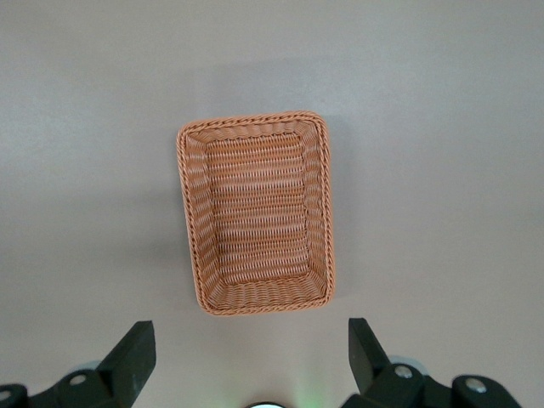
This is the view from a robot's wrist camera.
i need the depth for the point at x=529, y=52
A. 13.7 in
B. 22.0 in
B
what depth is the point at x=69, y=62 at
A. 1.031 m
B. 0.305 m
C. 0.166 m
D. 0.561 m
D
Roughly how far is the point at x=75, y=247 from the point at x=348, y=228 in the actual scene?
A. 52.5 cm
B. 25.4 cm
A
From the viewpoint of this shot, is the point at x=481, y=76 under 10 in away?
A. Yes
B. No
B
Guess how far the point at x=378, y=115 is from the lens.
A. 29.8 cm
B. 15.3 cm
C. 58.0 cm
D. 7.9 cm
C
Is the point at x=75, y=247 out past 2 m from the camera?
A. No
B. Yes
A
